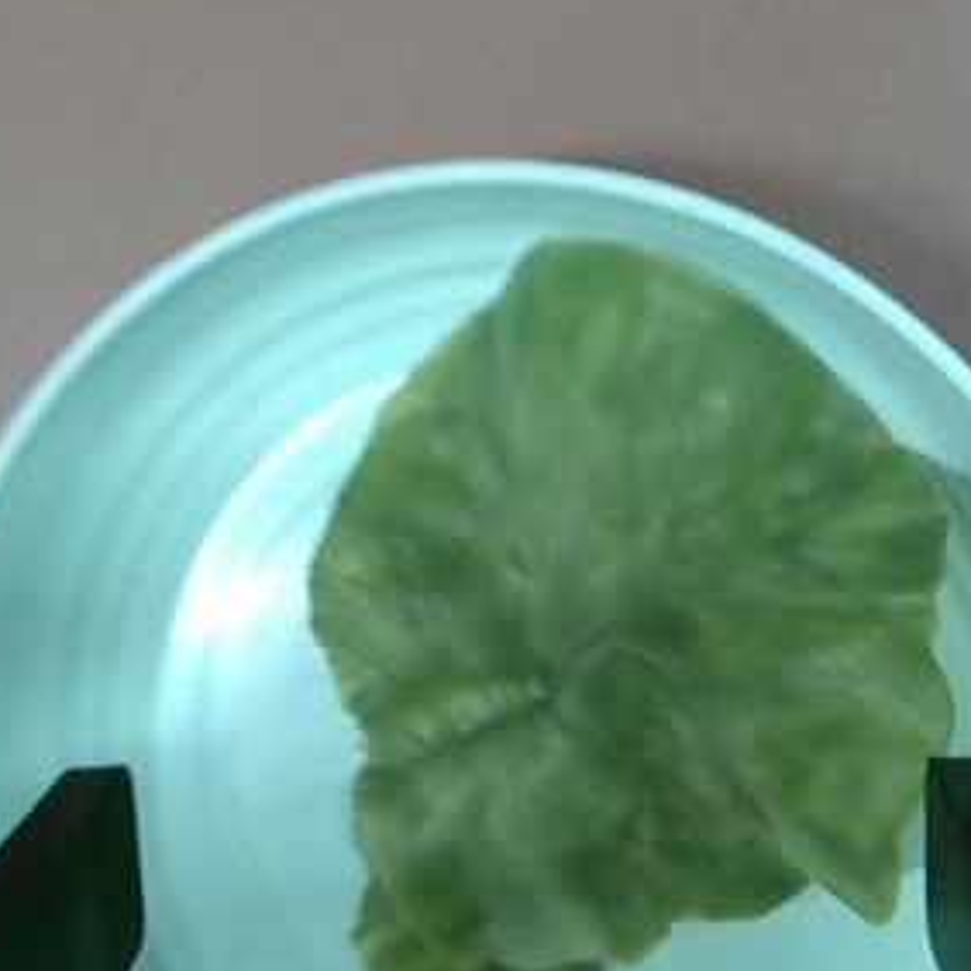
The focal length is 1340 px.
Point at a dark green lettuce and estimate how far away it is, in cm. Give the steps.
Location: (638, 655)
Opposite edges: (631, 246), (631, 962)
Apparent size = 962 − 246 = 716 px
Physical size ≈ 10.8 cm
Depth = focal length × physical size ÷ apparent size = 1340 × 10.8 ÷ 716 = 20.2 cm
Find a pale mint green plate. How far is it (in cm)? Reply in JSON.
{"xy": [101, 497], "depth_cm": 22.4}
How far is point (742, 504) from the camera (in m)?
0.197
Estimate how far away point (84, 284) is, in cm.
24.7
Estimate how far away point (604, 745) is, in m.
0.199
